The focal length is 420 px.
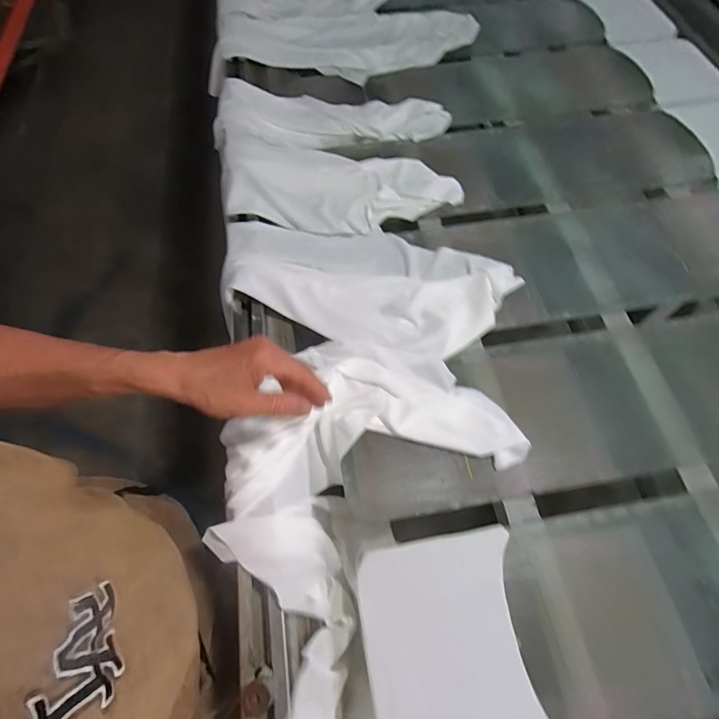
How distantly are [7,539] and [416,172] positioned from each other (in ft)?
2.339

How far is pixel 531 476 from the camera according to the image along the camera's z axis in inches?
20.15

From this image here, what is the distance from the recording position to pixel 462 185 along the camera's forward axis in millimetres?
733

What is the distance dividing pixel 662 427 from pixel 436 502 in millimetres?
312

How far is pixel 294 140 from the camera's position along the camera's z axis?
776 millimetres

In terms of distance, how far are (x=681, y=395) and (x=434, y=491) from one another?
14.11 inches

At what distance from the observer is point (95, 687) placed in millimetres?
233

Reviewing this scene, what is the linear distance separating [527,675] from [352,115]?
90.5 centimetres

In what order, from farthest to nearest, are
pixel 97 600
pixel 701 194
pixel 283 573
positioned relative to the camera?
pixel 701 194 > pixel 283 573 > pixel 97 600

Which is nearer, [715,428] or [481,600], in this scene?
[481,600]

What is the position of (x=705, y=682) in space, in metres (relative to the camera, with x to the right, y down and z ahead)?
(0.346, 0.323, 0.416)

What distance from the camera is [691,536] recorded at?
47.7 cm

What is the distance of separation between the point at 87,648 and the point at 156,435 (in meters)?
1.261

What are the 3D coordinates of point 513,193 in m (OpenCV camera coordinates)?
(0.271, -0.292, 0.730)

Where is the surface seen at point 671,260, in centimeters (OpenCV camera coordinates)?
(49.5, -15.7, 66.1)

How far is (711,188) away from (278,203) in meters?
0.751

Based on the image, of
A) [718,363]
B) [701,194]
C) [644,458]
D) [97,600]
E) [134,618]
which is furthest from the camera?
[701,194]

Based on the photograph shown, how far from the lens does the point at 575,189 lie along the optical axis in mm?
727

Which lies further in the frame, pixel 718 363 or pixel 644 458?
pixel 718 363

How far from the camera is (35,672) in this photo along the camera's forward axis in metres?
0.200

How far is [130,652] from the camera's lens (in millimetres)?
269

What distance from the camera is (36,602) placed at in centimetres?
21.1

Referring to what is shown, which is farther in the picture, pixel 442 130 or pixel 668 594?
pixel 442 130
